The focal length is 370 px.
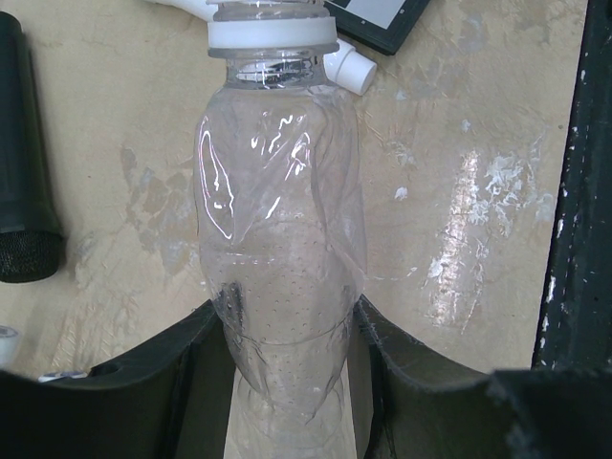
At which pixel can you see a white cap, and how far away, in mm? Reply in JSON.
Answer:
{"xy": [273, 33], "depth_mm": 79}

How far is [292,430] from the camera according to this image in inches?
4.36

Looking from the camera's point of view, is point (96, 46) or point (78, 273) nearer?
point (78, 273)

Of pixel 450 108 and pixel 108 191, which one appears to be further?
pixel 108 191

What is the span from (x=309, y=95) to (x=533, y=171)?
0.787 ft

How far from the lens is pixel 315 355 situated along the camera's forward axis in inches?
3.91

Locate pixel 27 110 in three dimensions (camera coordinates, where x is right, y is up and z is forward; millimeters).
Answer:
(-234, 100, 303)

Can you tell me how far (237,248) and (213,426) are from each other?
0.053m

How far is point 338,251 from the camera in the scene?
0.309ft

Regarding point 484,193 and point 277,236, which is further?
point 484,193

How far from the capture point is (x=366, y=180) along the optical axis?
10.97 inches

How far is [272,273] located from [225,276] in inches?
0.48

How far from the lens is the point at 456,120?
0.909 ft

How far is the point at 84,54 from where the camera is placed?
0.326m

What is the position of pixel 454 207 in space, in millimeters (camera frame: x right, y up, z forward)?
(103, 18, 268)

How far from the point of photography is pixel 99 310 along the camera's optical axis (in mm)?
290

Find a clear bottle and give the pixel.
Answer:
(282, 239)

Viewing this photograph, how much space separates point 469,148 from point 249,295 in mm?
237

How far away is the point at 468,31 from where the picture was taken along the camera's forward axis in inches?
11.26
